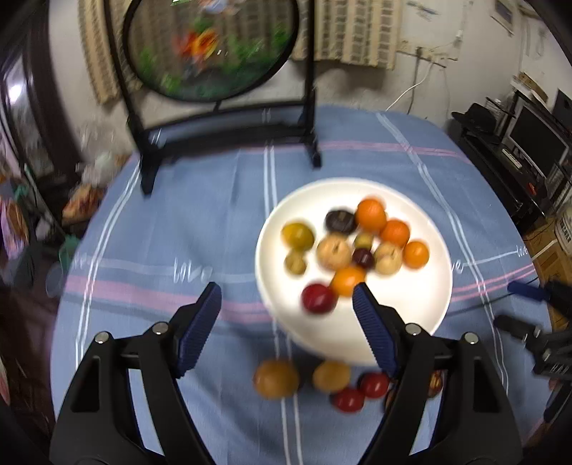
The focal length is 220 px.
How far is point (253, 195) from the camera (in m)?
0.350
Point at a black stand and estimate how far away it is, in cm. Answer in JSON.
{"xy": [153, 152], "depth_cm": 37.9}
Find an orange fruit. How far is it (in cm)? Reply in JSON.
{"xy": [415, 252], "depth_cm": 23.8}
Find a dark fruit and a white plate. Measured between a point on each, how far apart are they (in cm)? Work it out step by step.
Dark fruit: pixel (318, 299), depth ≈ 20.5 cm
White plate: pixel (420, 294), depth ≈ 23.4 cm
Offset in the image plane ≈ 14.1 cm
Depth offset = 23.4 − 20.5 = 2.9 cm
Distance = √(offset in the image plane² + depth offset²) = √(14.1² + 2.9²) = 14.4 cm
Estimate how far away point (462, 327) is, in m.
0.200
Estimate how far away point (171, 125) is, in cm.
34.2
